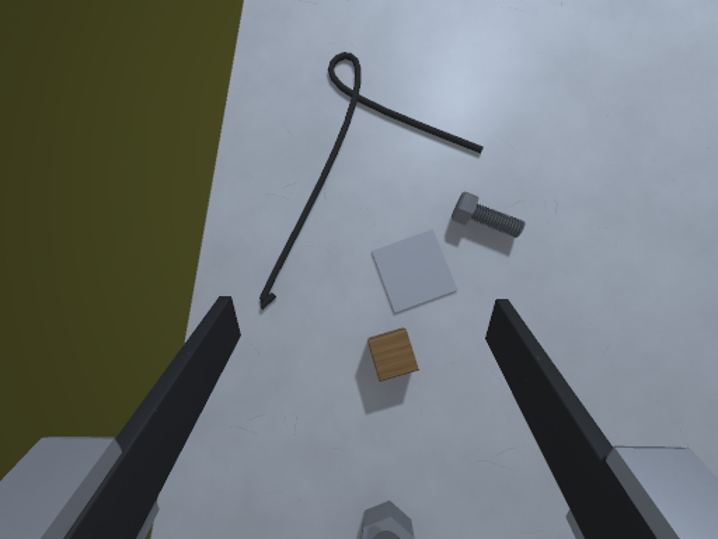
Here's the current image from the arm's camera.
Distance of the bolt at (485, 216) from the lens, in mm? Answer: That's 260 millimetres.
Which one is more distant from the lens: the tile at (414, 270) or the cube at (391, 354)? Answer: The tile is more distant.
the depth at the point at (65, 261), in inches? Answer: The point at (65, 261) sits about 37.6 inches away.
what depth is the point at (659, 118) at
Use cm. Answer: Estimated at 28.0 centimetres.
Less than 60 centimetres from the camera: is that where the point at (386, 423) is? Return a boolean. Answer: True
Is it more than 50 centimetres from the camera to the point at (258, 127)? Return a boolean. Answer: False
